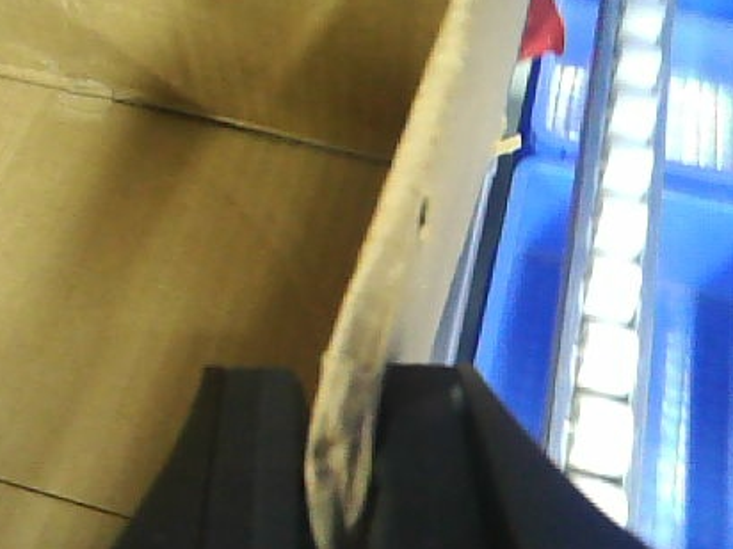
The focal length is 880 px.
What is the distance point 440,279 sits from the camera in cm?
15.6

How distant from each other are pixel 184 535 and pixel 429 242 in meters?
0.05

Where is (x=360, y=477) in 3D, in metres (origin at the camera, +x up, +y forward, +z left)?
(-0.022, 0.099, 0.001)

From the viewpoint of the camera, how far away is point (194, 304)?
31.2cm

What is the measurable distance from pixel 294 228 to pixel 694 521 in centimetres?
76.0

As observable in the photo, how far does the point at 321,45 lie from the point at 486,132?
0.10 m

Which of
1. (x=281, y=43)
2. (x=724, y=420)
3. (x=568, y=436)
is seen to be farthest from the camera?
(x=724, y=420)

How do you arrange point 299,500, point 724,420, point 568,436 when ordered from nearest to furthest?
1. point 299,500
2. point 568,436
3. point 724,420

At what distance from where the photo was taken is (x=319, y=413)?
94 millimetres

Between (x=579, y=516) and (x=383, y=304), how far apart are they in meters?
0.03

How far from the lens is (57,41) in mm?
321

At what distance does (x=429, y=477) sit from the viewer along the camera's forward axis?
89mm

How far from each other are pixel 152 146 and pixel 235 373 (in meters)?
0.25

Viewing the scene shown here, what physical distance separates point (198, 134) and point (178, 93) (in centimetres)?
1.9

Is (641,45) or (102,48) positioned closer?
(102,48)

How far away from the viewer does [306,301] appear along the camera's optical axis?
1.028 feet

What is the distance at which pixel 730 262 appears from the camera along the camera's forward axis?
93.5 centimetres

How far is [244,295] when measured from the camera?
31.3 centimetres

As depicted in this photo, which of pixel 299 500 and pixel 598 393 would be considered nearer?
pixel 299 500

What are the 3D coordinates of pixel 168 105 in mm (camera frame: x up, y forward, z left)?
(66, 335, 77)

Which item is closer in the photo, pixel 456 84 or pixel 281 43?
pixel 456 84

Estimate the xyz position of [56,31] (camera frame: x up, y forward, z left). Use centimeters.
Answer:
(9.0, 31.6, 11.5)

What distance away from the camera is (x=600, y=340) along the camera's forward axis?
43.9 cm
